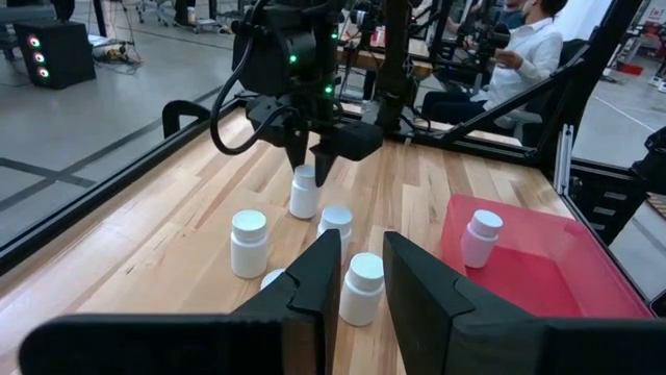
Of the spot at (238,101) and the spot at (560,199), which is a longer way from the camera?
spot at (238,101)
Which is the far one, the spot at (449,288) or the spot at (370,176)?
spot at (370,176)
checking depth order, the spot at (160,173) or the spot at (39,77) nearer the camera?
spot at (160,173)
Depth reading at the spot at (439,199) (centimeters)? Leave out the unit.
59.3
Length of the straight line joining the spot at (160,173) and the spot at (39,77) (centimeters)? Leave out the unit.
313.9
